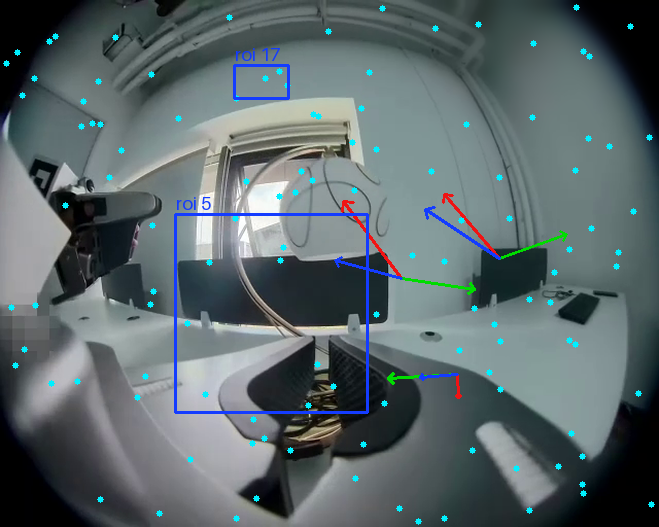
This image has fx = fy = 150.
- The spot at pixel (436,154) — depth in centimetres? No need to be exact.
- about 57 cm
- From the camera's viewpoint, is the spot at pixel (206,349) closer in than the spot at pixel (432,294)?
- yep
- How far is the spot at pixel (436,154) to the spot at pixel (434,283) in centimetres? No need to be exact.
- about 61 cm
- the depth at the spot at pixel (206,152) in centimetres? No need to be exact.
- about 67 cm
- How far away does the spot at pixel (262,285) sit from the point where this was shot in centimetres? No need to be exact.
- about 48 cm
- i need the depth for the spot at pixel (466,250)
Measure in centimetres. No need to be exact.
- about 58 cm
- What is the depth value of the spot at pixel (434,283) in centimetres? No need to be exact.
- about 57 cm
